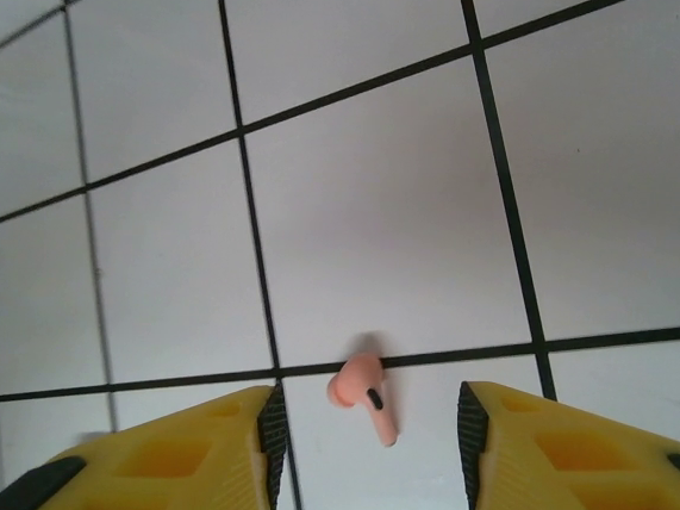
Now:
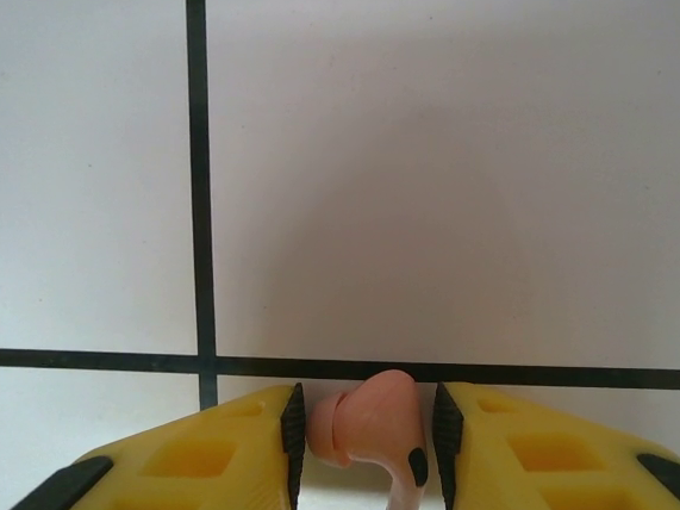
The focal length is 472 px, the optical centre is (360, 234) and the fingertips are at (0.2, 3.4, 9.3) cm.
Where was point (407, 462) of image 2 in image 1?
[367, 395]
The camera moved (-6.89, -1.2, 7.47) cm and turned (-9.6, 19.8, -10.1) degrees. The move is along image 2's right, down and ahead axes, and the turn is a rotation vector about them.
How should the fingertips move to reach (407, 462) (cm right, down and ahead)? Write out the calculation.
In image 1: (367, 395)
Lens distortion: small
With the camera's turn undone = (367, 395) rotated by (9.6, -19.8, 10.1) degrees = (179, 302)
Shift in x = 179 − 407 = -228 px
Pixels from centre = 179 − 360 = -181 px
Depth = (focal length × move right − pixels from centre × move ahead) ÷ shift = (472 × (-6.89) − (-181) × 7.47) ÷ (-228) = (-3252.08 − (-1352.07)) ÷ (-228) = -1900.01 ÷ (-228) = 8.3 cm
Right of the camera = (x − centre x) × depth ÷ focal length = (407 − 360) × 8.3 ÷ 472 = 0.8 cm
Down from the camera = (y − centre y) × depth ÷ focal length = (462 − 234) × 8.3 ÷ 472 = 4.0 cm
Offset = (right, down, depth) − fingertips = (0.8, 4.0, 8.3) − (0.2, 3.4, 9.3) = (0.6, 0.6, -1.0) cm
Between the fingers? yes
